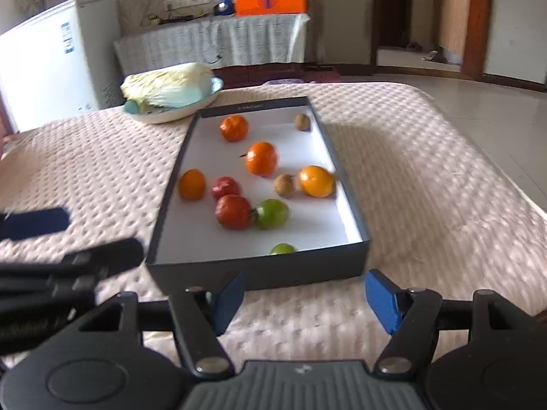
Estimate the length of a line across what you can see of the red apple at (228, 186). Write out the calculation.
Physical size ≈ 2.8 cm
Edge pixels: (212, 190), (239, 184)
Size in the image = √((239 - 212)² + (190 - 184)²) = 28 px
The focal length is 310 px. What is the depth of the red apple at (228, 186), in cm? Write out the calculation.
Depth = focal length × physical size / size in the image = 310 × 2.8 / 28 = 31.0 cm
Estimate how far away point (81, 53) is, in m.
1.353
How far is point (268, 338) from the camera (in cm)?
19.9
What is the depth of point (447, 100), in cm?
192.8
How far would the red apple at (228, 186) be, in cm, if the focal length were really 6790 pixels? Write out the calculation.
Depth = focal length × physical size / size in the image = 6790 × 2.8 / 28 = 679.0 cm
